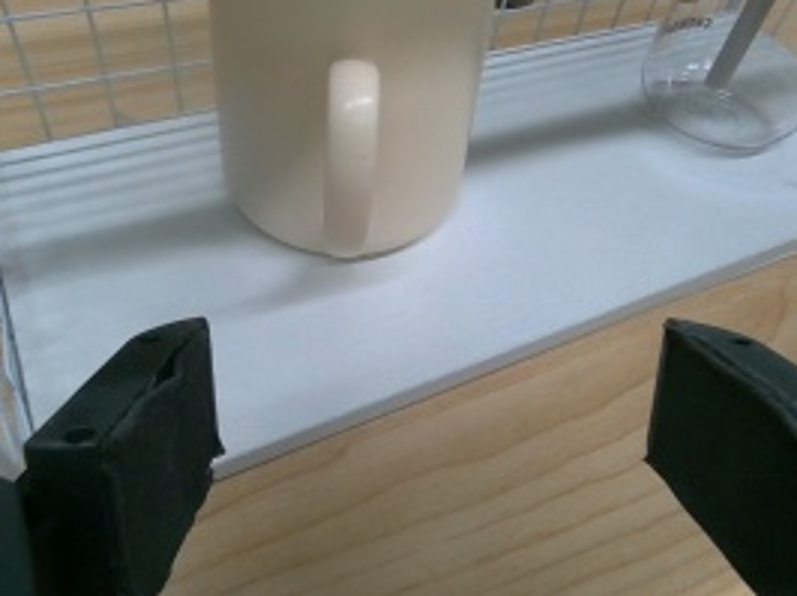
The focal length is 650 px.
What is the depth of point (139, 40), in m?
0.32
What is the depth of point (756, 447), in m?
0.08
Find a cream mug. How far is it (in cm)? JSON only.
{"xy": [349, 100], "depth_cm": 14.4}
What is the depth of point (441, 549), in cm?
17.8
